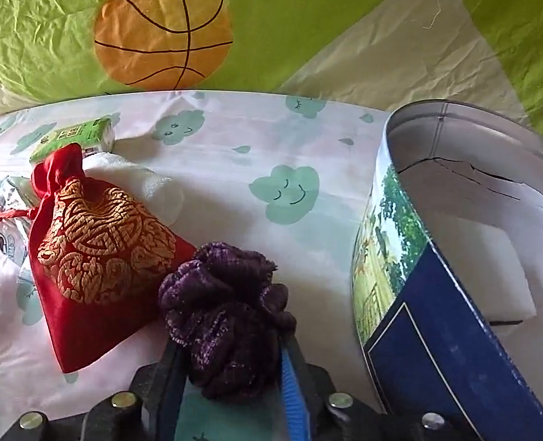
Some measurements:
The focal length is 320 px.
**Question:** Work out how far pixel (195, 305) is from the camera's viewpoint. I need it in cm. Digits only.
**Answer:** 11.0

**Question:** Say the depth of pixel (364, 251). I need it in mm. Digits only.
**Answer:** 140

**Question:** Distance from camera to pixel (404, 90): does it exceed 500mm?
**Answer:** No

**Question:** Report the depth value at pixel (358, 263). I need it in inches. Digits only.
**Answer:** 5.8

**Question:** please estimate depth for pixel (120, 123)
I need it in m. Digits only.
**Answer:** 0.284

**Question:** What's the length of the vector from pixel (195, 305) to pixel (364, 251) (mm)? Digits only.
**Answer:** 79

